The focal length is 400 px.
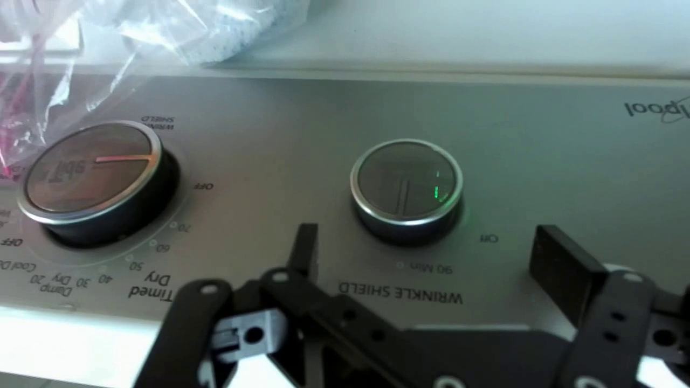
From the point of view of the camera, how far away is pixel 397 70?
0.27 meters

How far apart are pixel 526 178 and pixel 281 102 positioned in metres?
0.15

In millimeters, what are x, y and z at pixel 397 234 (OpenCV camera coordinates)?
(21, 16, 166)

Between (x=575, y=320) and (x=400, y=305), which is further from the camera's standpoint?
(x=400, y=305)

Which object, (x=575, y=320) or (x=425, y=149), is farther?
(x=425, y=149)

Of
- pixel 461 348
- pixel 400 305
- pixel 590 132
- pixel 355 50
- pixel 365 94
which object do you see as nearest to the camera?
pixel 461 348

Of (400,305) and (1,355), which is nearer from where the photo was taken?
(400,305)

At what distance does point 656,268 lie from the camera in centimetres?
15.5

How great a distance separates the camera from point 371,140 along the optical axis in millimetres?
217

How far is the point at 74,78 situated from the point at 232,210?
4.59 inches

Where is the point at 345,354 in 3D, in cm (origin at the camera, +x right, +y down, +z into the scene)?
(0.0, 3.3, 8.3)

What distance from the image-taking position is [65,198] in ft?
0.59

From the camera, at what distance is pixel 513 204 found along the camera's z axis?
0.593 feet

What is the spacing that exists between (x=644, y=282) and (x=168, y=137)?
0.23m

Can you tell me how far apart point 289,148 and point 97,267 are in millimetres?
108

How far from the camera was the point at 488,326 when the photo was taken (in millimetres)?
147

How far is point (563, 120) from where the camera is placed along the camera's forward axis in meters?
0.21

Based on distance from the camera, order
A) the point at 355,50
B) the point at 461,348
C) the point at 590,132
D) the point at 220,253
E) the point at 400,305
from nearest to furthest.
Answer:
the point at 461,348, the point at 400,305, the point at 220,253, the point at 590,132, the point at 355,50

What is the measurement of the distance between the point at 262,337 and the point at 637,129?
0.21m

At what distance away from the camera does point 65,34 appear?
24.0 cm

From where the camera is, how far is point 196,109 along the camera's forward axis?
0.811 feet

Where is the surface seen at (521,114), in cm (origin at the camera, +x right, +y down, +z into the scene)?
(9.7, -4.5, 22.1)

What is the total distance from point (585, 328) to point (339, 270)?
98 mm
